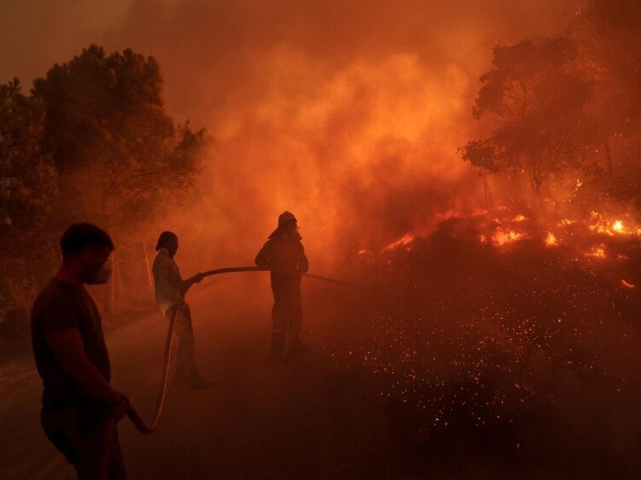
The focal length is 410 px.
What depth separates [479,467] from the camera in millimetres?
3516

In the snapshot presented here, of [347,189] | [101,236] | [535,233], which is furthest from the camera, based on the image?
[347,189]

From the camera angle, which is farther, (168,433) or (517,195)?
(517,195)

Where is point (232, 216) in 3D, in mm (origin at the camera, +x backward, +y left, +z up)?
(-25079, 5436, 1449)

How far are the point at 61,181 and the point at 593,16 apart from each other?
21919 mm

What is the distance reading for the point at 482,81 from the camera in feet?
54.1

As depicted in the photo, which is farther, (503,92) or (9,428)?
(503,92)

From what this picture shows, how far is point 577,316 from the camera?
708cm

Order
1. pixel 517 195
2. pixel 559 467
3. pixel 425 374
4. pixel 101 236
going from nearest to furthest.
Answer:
pixel 101 236, pixel 559 467, pixel 425 374, pixel 517 195

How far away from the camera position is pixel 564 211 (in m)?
17.9

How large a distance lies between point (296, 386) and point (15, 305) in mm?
11679

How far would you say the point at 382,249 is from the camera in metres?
14.3

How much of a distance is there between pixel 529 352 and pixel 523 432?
1954mm

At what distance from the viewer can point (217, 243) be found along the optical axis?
25.2 meters

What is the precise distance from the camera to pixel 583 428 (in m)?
4.04

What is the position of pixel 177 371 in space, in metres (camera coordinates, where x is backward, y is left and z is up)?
(-5.88, 2.07, -1.90)

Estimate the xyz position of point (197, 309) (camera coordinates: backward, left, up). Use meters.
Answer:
(-12.73, 3.84, -2.18)

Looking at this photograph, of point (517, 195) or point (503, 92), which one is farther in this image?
point (517, 195)

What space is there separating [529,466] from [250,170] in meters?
23.0

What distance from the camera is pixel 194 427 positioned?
4.55 metres

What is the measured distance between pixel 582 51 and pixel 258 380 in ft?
71.7

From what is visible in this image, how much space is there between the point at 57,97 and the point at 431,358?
12.9 meters

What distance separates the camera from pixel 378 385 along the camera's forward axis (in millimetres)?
5217
